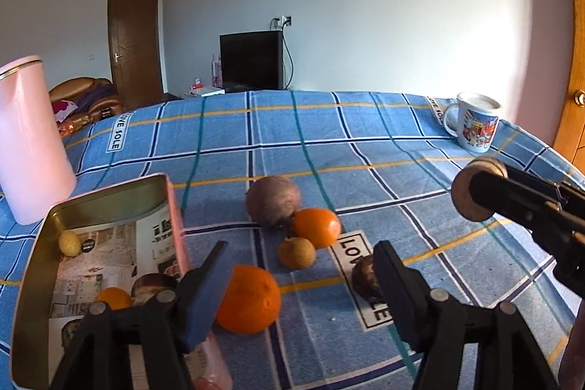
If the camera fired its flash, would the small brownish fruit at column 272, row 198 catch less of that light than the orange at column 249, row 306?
Yes
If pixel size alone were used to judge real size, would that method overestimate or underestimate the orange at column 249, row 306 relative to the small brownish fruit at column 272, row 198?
Overestimate
